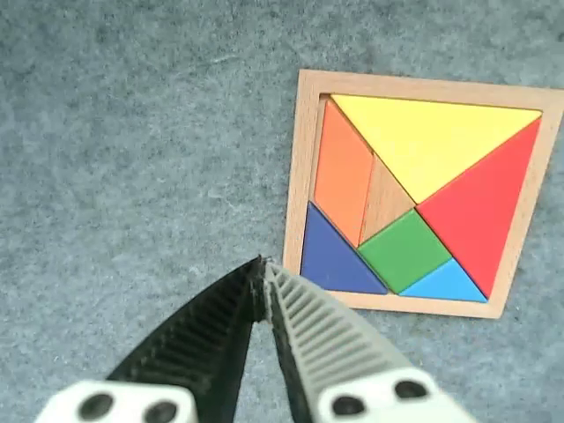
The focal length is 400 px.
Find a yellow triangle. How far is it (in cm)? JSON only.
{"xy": [432, 142], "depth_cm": 18.4}
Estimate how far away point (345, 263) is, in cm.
20.8
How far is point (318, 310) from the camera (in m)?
0.102
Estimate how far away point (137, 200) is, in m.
0.207
